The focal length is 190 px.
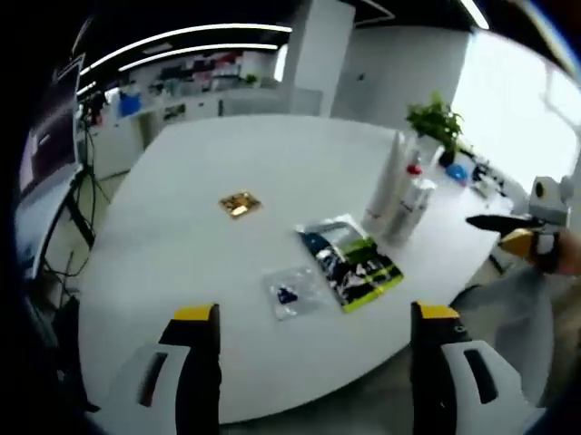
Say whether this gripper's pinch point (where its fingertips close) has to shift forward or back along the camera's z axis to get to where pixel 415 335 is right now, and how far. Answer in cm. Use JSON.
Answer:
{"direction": "back", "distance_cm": 5.0}

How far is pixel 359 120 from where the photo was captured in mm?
2821

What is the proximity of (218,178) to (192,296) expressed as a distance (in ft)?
0.93

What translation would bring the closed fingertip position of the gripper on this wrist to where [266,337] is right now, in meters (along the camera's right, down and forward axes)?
(-0.045, 0.077, 0.058)

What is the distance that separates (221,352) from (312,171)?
0.43m

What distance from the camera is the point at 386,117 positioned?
2.39 meters

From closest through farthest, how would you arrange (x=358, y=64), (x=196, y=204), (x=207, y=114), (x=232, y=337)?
(x=232, y=337), (x=196, y=204), (x=207, y=114), (x=358, y=64)

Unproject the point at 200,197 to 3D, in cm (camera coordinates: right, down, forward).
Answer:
(-21.8, -5.1, 33.9)

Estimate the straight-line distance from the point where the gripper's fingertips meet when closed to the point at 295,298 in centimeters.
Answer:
11.1

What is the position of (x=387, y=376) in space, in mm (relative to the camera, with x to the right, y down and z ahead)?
(91, 180, 158)

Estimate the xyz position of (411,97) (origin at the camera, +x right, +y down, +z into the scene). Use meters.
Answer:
(1.376, -1.689, 1.918)

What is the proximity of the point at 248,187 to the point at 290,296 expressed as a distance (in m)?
0.25

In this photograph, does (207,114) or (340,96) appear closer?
(207,114)

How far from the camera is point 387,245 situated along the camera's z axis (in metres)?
0.32

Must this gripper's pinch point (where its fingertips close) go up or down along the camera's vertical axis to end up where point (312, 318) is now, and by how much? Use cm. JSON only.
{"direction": "down", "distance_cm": 6.3}

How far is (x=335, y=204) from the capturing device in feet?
1.27

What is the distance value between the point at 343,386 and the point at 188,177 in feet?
1.62

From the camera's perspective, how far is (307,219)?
33.9 cm

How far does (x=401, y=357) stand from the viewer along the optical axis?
0.18 metres

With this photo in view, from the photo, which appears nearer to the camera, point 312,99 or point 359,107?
point 312,99

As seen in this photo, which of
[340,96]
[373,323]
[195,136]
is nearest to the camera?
[373,323]

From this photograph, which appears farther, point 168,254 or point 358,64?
point 358,64

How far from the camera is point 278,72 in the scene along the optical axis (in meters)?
3.55

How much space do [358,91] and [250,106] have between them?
2.47 meters

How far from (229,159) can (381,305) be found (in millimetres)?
486

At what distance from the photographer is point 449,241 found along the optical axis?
0.36m

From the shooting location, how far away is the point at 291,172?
1.509ft
